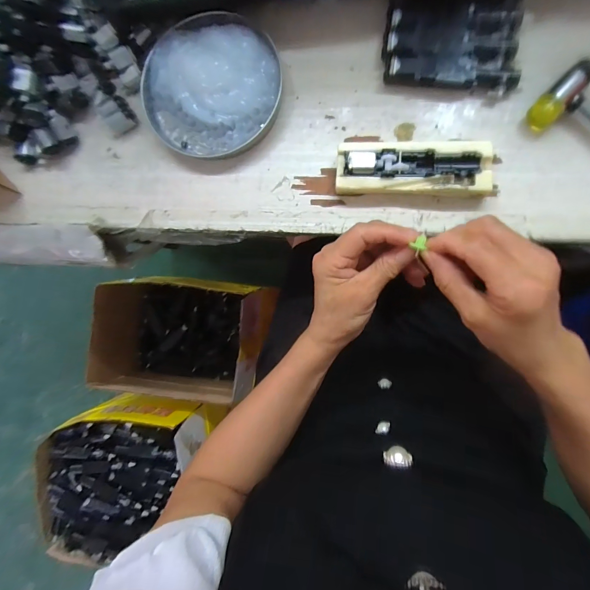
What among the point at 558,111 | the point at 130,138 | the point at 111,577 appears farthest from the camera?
the point at 130,138

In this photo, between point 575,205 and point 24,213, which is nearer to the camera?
point 575,205

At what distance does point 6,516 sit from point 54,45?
5.915 ft

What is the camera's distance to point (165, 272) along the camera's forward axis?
1.101m

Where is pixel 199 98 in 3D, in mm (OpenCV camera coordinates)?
(-94, -198, 330)

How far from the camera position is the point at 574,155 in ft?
0.914

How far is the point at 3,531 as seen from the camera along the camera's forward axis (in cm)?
145.3

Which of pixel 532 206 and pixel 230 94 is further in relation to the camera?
pixel 230 94

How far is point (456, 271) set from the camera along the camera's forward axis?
0.213 m

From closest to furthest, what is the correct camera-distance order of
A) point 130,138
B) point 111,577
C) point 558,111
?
point 111,577
point 558,111
point 130,138

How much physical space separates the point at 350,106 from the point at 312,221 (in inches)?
4.78

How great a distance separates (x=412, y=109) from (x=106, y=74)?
1.053 ft

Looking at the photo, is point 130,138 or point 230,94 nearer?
point 230,94

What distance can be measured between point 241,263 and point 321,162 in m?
0.755

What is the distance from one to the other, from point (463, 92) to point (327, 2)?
6.60 inches

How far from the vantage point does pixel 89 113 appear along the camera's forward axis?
1.209 ft

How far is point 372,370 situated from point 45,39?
49.6 cm

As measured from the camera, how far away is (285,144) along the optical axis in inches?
13.15

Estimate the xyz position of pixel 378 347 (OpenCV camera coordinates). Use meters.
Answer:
(0.100, 0.061, 0.392)

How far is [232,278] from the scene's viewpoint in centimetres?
106.9

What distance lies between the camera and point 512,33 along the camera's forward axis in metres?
0.273

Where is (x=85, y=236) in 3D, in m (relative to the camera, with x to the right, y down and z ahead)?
(-0.230, -0.066, 0.381)

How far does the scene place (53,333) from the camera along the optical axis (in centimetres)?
134.7
